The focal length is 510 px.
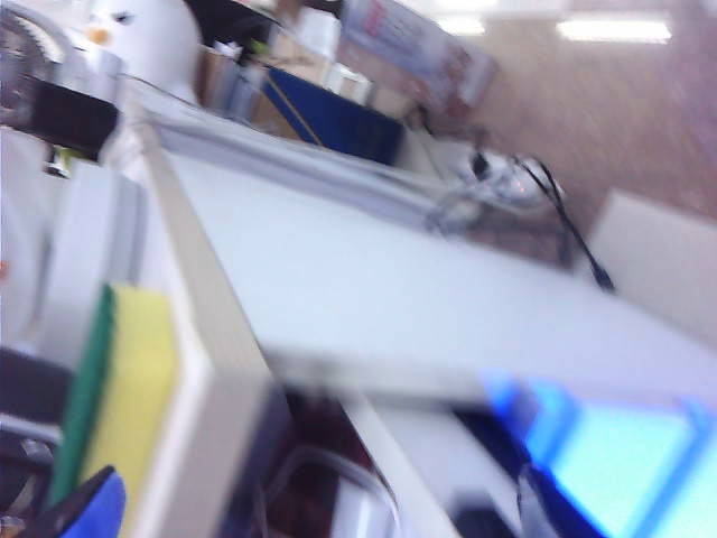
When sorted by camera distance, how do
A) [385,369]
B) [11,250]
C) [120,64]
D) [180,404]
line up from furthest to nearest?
[120,64] → [11,250] → [385,369] → [180,404]

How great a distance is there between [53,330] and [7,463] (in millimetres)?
85

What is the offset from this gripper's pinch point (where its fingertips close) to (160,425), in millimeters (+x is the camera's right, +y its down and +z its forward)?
(-74, 27, 112)

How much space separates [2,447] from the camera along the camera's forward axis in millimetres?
279

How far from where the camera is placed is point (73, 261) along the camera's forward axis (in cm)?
33.7

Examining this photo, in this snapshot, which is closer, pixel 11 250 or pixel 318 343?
pixel 318 343

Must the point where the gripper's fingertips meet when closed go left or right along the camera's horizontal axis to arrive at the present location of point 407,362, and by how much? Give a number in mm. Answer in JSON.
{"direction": "right", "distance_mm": 28}

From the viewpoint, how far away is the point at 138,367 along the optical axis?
204 mm

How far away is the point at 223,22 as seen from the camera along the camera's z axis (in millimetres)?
1289

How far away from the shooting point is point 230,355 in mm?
189

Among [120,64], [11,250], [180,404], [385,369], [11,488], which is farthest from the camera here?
[120,64]

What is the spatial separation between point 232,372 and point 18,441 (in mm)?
176

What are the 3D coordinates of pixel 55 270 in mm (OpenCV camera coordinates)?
(-203, 2, 335)

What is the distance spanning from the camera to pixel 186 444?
188 mm

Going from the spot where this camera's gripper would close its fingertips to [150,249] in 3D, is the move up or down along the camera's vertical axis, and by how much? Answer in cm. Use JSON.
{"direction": "up", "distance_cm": 4.9}

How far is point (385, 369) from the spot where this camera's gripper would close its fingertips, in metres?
0.133

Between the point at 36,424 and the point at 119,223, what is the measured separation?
0.145m

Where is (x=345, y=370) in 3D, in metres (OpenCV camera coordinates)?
(-0.008, 0.044, 0.217)

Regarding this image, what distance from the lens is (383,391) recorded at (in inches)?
9.13

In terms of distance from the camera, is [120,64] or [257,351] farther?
[120,64]

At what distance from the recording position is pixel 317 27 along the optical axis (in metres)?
1.125

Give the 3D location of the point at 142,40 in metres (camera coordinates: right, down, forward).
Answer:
(-0.473, -0.482, 1.091)

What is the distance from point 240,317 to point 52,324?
0.625 ft

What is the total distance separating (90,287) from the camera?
339 millimetres

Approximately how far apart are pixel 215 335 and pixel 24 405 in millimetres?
151

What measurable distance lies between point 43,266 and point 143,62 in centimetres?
87.3
